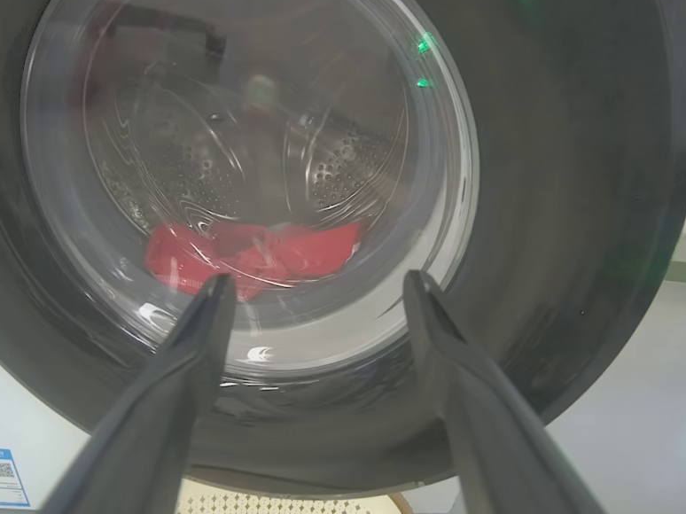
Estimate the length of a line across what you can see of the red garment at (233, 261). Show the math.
Physical size ≈ 18.5 cm
Opposite edges: (145, 261), (346, 261)
Size in the image = 346 - 145 = 201 px
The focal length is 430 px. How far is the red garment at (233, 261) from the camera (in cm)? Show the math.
Distance = focal length × physical size / size in the image = 430 × 18.5 / 201 = 39.6 cm
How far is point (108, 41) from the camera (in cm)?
30.4
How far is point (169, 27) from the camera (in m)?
0.308
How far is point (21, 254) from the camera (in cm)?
32.2
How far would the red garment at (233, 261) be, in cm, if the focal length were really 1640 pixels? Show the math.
Distance = focal length × physical size / size in the image = 1640 × 18.5 / 201 = 150.9 cm
